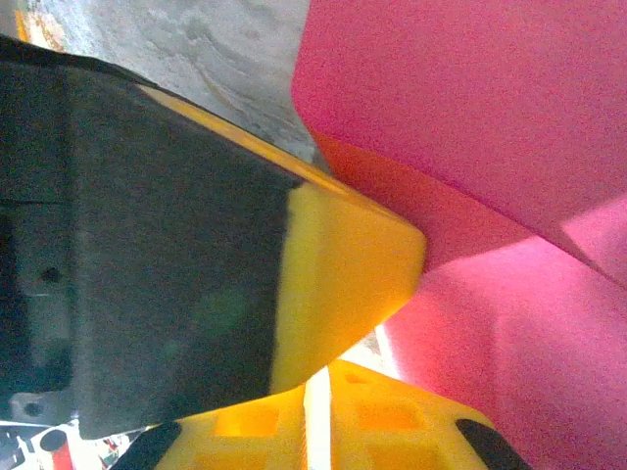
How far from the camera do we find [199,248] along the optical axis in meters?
0.054

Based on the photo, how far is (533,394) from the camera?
7.6cm

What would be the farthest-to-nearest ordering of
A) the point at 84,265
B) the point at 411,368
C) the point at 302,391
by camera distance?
the point at 411,368 → the point at 302,391 → the point at 84,265

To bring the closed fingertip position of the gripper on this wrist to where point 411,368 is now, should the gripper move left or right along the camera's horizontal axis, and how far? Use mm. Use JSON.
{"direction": "right", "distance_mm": 23}

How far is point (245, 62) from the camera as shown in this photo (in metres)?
0.109

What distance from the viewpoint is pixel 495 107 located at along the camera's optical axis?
0.067m

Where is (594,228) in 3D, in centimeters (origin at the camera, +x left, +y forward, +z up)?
(-4.6, 6.2, 0.1)

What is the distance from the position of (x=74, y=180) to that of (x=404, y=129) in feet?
0.200

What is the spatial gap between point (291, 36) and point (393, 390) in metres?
0.085

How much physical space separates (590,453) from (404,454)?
0.132ft

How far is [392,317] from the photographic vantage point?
0.096 m

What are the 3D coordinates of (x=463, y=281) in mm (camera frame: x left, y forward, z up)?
(-31, 80, -10)

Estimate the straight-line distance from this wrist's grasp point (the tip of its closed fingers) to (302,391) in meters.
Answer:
0.020

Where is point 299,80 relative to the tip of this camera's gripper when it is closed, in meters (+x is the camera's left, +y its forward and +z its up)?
(0.005, 0.004, 0.075)

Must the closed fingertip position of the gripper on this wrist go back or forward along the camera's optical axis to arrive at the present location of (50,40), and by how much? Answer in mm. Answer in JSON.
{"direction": "forward", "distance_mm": 124}

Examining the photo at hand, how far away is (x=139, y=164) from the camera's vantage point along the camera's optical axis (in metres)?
0.050

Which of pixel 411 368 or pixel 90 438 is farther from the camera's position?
pixel 411 368

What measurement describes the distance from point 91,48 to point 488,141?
0.627 ft

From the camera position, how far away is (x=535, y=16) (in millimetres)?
60

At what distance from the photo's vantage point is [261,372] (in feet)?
0.196

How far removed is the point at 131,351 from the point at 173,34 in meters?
0.115

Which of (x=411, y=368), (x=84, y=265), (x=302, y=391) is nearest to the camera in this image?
(x=84, y=265)

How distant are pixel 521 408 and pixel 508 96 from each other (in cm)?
6.2

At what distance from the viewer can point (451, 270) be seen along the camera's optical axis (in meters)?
0.081

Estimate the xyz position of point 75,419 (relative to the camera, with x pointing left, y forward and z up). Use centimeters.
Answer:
(4.2, 6.6, -3.2)
